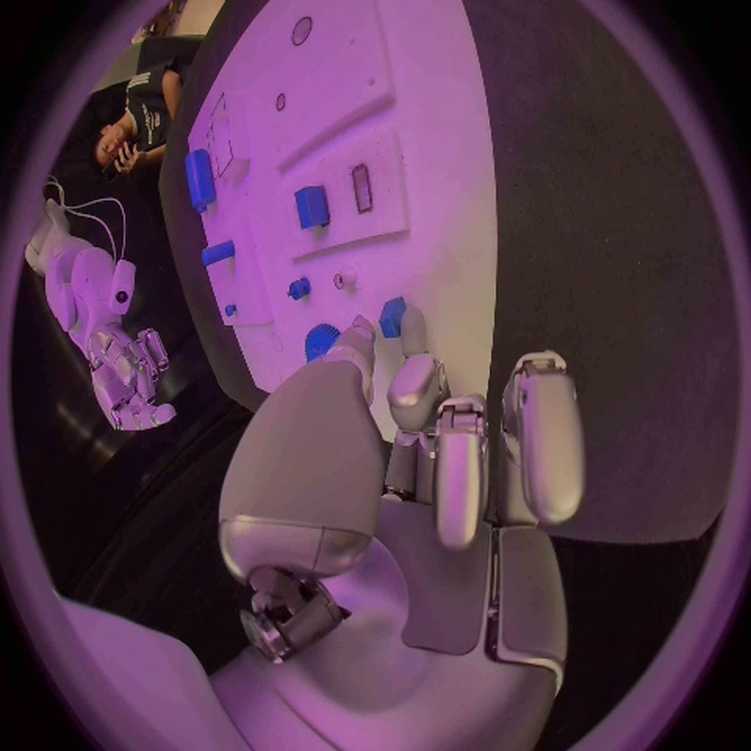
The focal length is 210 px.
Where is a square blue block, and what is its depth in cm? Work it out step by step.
Location: (312, 202)
Opposite edges: (308, 186), (316, 225)
Size in pixels = sqrt((316 - 308)^2 + (225 - 186)^2) = 40 px
Real size: about 2.3 cm
Distance from the camera = focal length * real size / size in pixels = 210 * 2.3 / 40 = 12.1 cm
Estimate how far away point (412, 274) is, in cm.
13.4
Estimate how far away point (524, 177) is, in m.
0.08
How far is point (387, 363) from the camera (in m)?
0.18
